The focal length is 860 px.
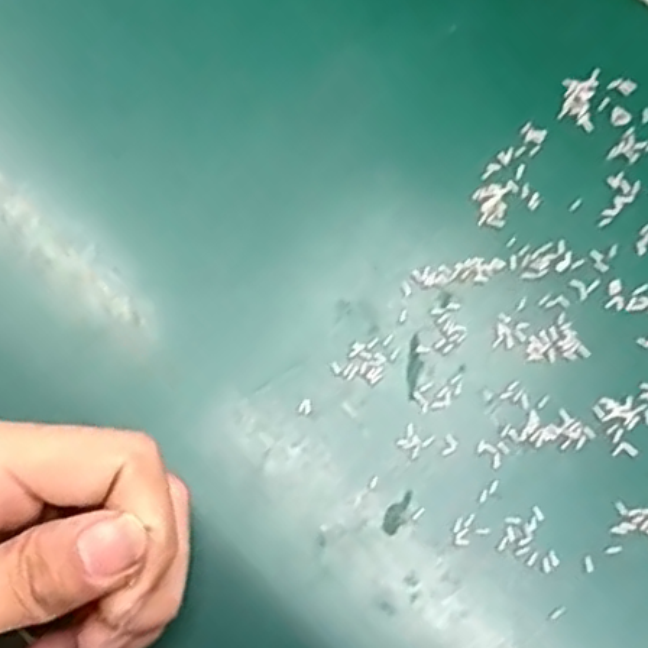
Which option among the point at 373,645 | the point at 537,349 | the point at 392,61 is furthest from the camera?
the point at 392,61

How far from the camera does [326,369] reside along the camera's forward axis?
0.274m

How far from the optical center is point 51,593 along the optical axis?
192mm

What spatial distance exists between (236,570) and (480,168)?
0.155 meters

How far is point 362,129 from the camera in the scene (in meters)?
0.300

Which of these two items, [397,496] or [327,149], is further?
[327,149]

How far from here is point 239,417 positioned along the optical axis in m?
0.270

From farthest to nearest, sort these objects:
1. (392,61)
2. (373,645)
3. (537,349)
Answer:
(392,61) → (537,349) → (373,645)

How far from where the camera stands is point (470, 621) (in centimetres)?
25.7

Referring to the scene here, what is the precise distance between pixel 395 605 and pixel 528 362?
8.7 cm

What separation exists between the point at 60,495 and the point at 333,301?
11.5 centimetres

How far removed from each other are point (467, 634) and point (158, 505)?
11.1 centimetres

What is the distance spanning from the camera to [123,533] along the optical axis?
19.1 centimetres

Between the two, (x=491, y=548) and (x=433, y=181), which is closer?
(x=491, y=548)

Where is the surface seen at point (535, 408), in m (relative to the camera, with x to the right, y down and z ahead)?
(0.067, 0.027, 0.274)

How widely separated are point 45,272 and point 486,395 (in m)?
0.148

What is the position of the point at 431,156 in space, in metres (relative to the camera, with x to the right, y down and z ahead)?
(0.036, -0.056, 0.296)

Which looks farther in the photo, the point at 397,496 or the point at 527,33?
the point at 527,33

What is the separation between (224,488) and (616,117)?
0.599ft

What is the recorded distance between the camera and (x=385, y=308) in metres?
0.280

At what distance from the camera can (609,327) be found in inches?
11.13

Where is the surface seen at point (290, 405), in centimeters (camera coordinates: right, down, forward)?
(-1.1, 2.6, 27.1)

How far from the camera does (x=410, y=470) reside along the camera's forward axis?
268 mm
